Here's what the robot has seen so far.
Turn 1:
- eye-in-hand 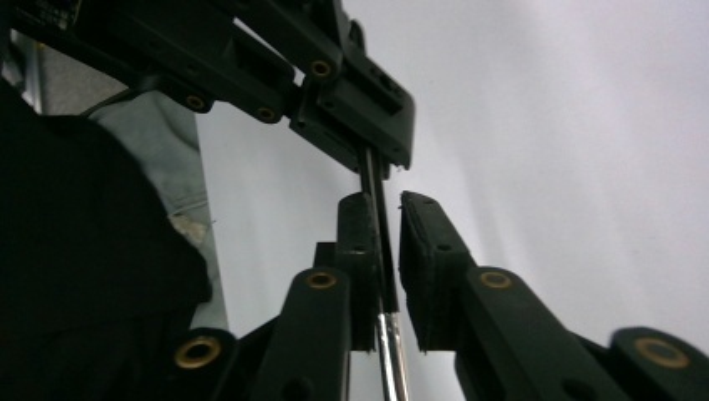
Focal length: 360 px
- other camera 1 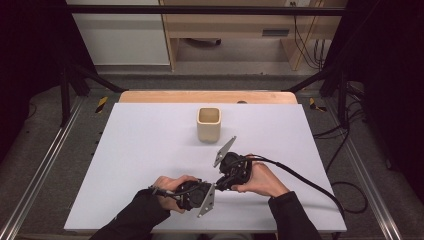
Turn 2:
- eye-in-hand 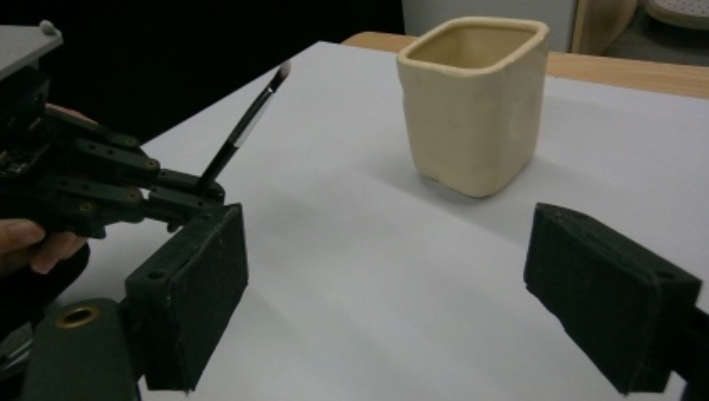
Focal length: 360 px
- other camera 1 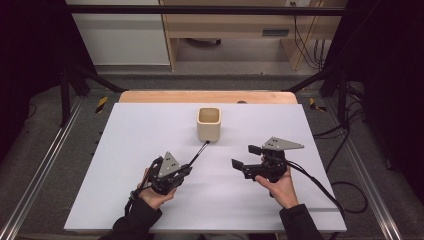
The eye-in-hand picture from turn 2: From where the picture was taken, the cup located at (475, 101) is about 22 cm away.
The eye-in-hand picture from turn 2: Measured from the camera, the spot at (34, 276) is 23 cm away.
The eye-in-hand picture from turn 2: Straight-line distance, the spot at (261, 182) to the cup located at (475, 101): 23 cm.
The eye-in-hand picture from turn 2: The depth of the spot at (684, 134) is 28 cm.
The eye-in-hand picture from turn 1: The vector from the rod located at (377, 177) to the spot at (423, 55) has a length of 11 cm.
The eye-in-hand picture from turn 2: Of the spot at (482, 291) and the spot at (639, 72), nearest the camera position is the spot at (482, 291).
